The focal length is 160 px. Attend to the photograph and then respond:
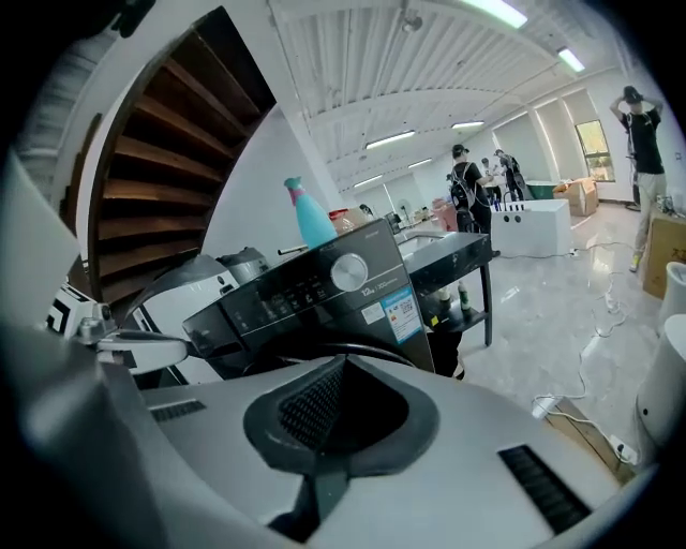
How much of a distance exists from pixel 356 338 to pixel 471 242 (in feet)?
2.537

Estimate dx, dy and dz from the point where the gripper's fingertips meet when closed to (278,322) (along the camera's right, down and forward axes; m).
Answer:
(-0.131, 0.039, 0.198)

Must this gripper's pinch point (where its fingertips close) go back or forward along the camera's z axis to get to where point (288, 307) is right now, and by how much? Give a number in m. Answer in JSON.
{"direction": "forward", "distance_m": 0.191}

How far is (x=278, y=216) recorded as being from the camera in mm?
1586

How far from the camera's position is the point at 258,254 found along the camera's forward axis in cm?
141.6

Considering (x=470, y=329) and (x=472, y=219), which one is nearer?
(x=470, y=329)

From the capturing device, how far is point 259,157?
1.378 meters

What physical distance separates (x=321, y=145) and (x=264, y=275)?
3.550 metres

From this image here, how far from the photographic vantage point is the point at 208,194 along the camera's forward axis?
133.4 centimetres

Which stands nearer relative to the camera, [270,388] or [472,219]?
[270,388]

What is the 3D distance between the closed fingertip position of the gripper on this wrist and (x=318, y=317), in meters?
0.206

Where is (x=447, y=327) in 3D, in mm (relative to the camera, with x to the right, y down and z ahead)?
(655, 334, 930)

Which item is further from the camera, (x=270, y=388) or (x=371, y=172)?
(x=371, y=172)

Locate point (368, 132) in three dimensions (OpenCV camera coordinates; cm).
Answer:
(45.5, -306.2, 275.9)

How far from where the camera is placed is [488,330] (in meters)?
0.901

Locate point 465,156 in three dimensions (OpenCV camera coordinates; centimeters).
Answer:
(161.9, -164.0, 160.1)

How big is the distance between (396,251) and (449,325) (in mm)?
943

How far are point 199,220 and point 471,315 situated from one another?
263.8cm

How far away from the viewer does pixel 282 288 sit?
28.9 centimetres

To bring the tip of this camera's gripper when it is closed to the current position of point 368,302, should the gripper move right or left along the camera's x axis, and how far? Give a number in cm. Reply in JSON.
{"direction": "right", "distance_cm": 4.8}

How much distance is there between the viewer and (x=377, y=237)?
0.283 meters

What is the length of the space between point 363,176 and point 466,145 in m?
3.690

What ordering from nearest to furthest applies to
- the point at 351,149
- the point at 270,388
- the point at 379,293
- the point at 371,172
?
the point at 270,388
the point at 379,293
the point at 351,149
the point at 371,172

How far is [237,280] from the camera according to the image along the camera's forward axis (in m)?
1.063

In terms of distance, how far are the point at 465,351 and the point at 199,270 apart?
1782mm

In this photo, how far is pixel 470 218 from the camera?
70.74 inches

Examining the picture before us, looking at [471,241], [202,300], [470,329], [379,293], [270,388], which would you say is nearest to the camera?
[270,388]
